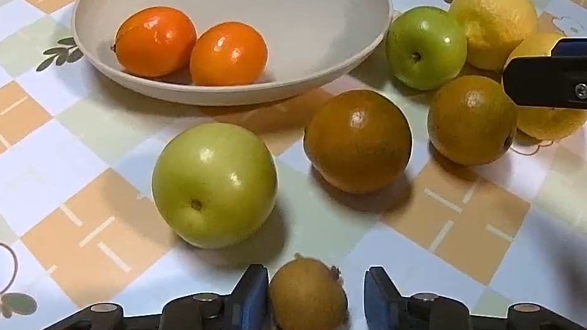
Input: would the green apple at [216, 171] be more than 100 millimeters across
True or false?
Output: False.
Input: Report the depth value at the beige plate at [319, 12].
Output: 296 millimeters.
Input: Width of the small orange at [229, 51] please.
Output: 38 millimeters.
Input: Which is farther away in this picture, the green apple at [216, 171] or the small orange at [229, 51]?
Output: The small orange.
